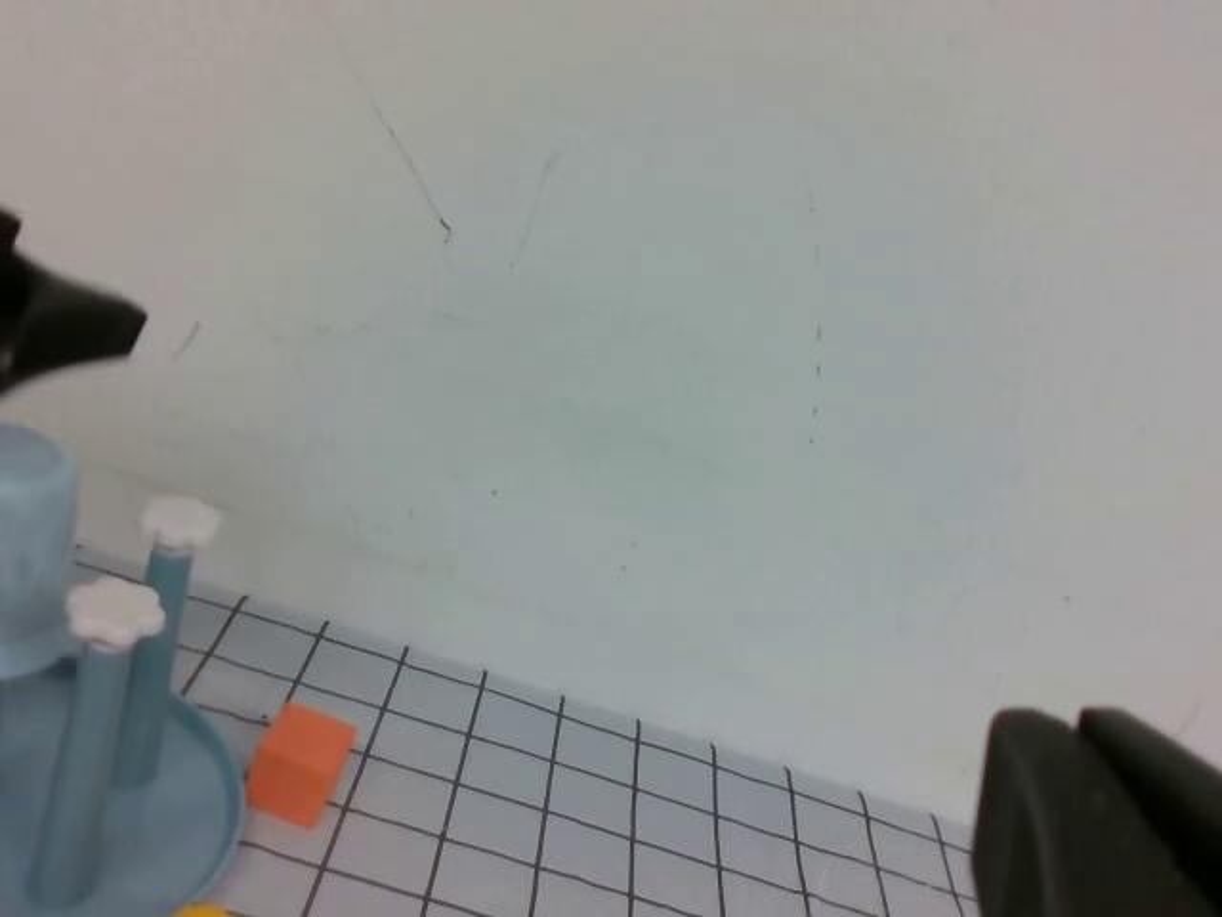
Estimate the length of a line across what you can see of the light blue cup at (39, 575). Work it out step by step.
True span ≈ 8.7 cm
Opposite edges: (39, 434), (39, 669)
Span in pixels = 669 − 434 = 235 px
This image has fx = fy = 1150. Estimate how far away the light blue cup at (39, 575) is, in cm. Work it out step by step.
Depth = focal length × true span ÷ span in pixels = 1150 × 8.7 ÷ 235 = 42.6 cm
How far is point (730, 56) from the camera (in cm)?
46.7
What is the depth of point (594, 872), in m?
0.514
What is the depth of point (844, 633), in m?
0.593
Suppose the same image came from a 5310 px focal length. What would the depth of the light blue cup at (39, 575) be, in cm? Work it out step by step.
Depth = focal length × true span ÷ span in pixels = 5310 × 8.7 ÷ 235 = 196.6 cm
